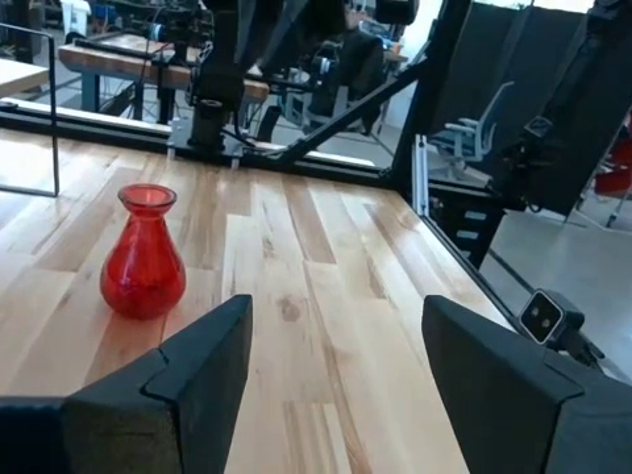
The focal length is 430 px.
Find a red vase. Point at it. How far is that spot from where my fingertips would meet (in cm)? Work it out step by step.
Where the fingertips would meet: pixel (345, 315), depth ~ 11.0 cm
Red vase: pixel (142, 271), depth ~ 33.6 cm
Forward = object depth - fingertip depth = 33.6 - 11.0 = 22.6 cm
Right of the fingertips ~ -13.9 cm
Down from the fingertips ~ 0.5 cm
Straight-line distance = sqrt(forward**2 + right**2 + down**2) = sqrt(22.6**2 + (-13.9)**2 + 0.5**2) = 26.5 cm
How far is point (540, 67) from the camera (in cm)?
322.9
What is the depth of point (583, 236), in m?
3.766
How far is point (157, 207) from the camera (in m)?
0.326
